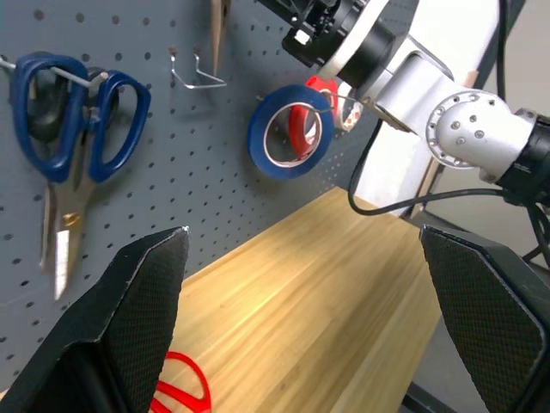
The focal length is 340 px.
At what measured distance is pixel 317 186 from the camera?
64.6 cm

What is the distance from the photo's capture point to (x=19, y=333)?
287mm

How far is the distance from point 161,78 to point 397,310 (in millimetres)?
410

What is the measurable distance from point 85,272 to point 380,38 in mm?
317

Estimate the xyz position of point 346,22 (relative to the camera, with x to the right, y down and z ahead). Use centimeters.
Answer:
(5.1, -12.9, 23.4)

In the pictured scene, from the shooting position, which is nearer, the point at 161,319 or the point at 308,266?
the point at 161,319

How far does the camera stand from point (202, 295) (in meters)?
0.427

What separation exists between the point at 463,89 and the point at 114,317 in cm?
26.9

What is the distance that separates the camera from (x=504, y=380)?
66 mm

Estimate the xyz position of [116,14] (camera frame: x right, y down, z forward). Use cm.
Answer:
(-10.7, -13.4, 23.0)

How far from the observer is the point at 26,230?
0.249 m

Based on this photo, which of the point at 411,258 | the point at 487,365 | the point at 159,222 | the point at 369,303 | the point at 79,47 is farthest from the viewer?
the point at 411,258

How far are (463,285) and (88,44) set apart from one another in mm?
257

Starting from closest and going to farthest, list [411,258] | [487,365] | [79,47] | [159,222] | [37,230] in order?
[487,365] → [79,47] → [37,230] → [159,222] → [411,258]

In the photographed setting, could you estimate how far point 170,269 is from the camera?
0.291 ft

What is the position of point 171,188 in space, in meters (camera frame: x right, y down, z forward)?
(-0.103, -0.021, 0.345)

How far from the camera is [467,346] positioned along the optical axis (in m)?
0.078

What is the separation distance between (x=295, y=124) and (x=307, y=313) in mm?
239

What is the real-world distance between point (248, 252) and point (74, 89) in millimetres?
345

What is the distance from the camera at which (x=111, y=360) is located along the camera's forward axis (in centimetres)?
6.0

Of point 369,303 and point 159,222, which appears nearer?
point 159,222

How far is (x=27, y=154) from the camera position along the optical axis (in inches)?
7.85
